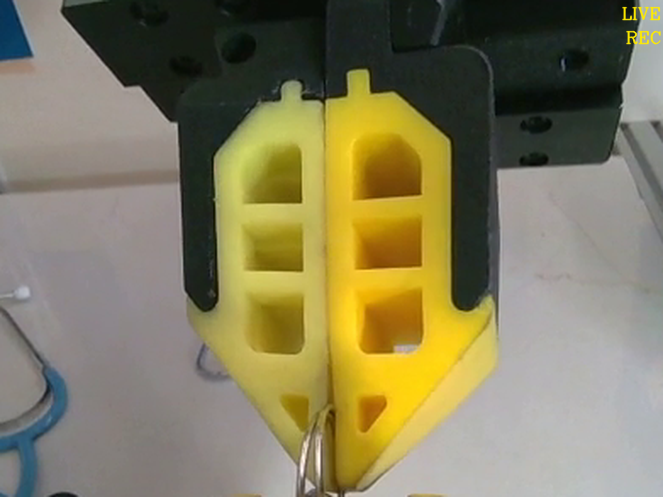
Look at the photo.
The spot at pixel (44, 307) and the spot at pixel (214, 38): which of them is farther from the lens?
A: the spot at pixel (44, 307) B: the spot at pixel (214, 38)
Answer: A
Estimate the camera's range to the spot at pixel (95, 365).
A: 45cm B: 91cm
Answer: A
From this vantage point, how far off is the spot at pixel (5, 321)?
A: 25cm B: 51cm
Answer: B
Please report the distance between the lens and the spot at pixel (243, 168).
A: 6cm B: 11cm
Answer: B
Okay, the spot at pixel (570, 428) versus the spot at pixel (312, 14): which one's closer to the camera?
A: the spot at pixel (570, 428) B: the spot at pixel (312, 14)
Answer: B
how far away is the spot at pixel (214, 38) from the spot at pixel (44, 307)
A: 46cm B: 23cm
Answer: A
